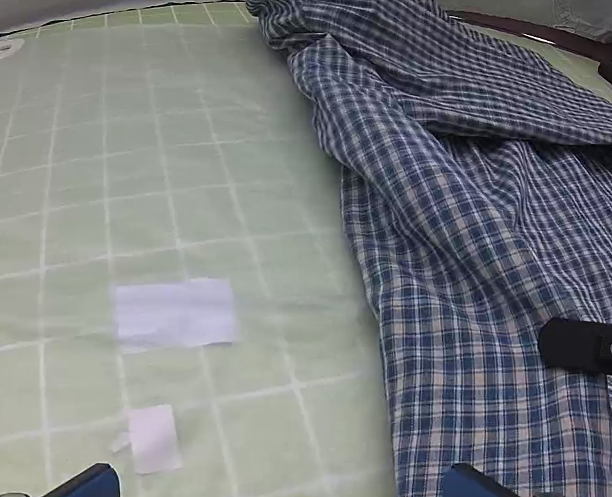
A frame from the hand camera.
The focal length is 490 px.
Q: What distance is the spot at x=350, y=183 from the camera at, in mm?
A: 309 mm.
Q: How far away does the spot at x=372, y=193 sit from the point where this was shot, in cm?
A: 29.8 cm.
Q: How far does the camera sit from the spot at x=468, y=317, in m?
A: 0.237 m.
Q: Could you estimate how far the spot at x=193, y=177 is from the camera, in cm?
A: 30.4 cm.
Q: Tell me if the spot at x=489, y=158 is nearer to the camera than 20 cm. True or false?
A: False.
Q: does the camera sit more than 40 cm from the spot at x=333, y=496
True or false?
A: False.
